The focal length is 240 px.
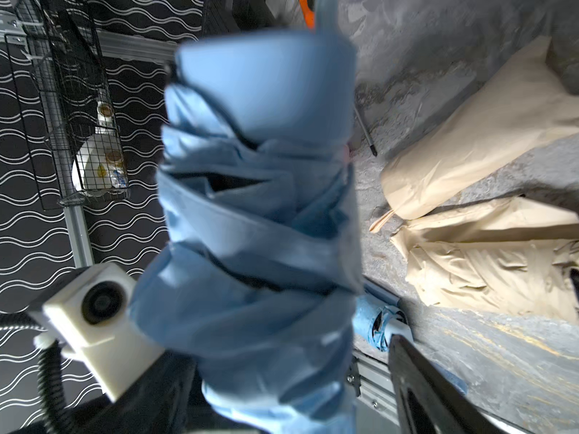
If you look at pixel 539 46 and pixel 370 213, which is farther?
pixel 370 213

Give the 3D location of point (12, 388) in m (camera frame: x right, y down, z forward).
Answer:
(-0.535, 0.310, 0.481)

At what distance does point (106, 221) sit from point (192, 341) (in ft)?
2.17

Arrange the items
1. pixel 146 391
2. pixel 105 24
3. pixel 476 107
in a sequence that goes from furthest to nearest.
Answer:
pixel 105 24
pixel 476 107
pixel 146 391

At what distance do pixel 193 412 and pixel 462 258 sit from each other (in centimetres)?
24.7

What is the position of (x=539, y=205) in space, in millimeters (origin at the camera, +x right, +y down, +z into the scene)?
(207, -9, 199)

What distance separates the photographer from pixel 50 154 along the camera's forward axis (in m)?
0.54

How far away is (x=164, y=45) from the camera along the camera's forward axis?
0.67 metres

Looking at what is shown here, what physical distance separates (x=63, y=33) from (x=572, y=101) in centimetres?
74.2

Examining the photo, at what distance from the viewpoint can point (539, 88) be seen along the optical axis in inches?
6.73

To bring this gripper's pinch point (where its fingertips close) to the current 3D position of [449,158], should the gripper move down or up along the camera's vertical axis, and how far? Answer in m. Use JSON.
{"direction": "up", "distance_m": 0.100}

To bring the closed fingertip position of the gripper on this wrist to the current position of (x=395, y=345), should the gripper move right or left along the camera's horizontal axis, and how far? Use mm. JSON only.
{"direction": "right", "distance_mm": 36}

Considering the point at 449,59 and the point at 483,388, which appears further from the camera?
the point at 483,388

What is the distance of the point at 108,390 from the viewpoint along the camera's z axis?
0.393 feet

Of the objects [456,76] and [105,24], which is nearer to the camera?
[456,76]

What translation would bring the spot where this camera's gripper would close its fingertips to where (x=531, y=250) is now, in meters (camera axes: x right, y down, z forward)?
(0.196, -0.023, 0.099)

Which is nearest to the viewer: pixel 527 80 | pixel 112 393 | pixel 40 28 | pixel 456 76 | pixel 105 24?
pixel 112 393

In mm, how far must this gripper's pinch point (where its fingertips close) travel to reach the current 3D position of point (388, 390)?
398

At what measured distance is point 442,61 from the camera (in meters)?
0.25

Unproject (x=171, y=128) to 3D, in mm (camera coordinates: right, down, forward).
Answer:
(-35, -25, 73)

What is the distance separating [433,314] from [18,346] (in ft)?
2.47

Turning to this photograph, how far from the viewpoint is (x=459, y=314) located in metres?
0.29

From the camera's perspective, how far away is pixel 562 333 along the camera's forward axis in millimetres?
218

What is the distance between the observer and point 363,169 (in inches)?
14.18

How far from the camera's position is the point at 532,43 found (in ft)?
0.59

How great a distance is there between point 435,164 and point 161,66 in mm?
769

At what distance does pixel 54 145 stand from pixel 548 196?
0.81 m
